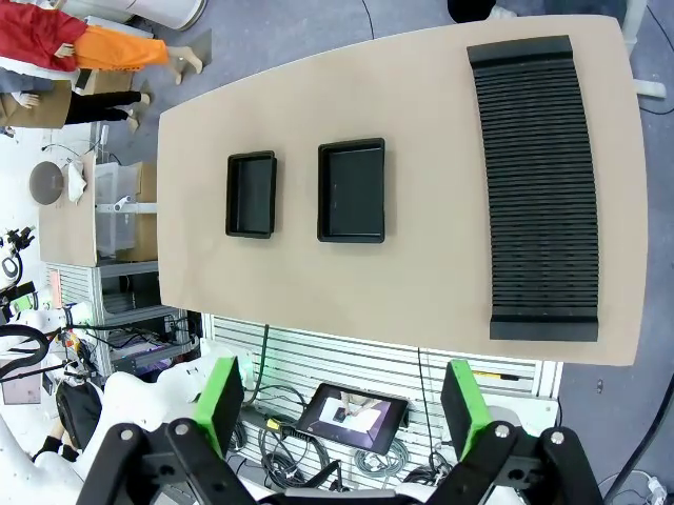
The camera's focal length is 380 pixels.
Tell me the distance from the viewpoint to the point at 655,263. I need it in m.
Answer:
1.088 metres
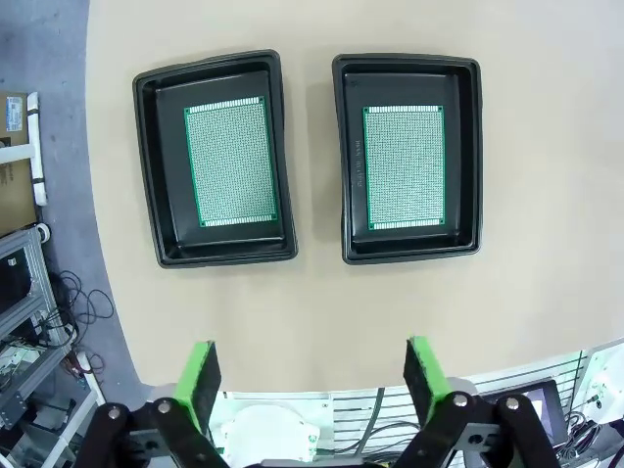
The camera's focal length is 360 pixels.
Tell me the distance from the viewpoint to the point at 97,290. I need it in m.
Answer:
1.325 metres
